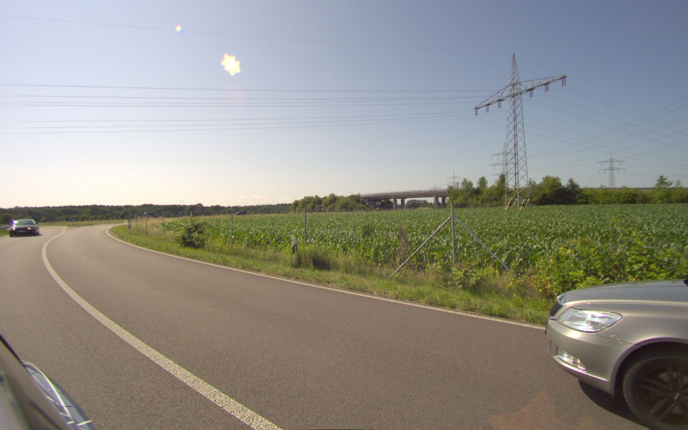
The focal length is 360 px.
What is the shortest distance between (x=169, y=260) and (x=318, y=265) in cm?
652

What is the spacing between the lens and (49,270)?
1079cm

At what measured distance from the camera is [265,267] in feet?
37.3

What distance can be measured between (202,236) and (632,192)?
94982 millimetres

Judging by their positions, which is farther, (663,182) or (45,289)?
(663,182)

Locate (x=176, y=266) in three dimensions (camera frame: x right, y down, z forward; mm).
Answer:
(-5351, 1699, 11770)

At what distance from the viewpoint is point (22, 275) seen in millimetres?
10009

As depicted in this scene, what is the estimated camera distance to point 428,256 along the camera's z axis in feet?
40.8

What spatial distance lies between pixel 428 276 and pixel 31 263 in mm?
13763

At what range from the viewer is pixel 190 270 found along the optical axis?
1102 cm

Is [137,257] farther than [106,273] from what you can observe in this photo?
Yes

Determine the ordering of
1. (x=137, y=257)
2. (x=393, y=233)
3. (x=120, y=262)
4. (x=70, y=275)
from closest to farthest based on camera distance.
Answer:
(x=70, y=275) < (x=120, y=262) < (x=137, y=257) < (x=393, y=233)

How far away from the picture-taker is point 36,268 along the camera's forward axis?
11.4m

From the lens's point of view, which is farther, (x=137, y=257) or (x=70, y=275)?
(x=137, y=257)

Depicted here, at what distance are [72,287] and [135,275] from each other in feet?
6.40

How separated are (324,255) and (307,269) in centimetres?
72

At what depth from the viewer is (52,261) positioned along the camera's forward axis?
43.6ft

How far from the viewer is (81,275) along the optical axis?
32.3 ft

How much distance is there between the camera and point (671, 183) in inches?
3002

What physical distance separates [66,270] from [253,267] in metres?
5.67

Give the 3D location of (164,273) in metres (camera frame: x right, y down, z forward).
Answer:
(-5.05, 1.69, 10.36)

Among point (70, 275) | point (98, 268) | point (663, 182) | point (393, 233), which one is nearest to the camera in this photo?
point (70, 275)

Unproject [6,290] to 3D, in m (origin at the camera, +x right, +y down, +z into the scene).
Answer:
(-7.21, 1.63, 7.76)
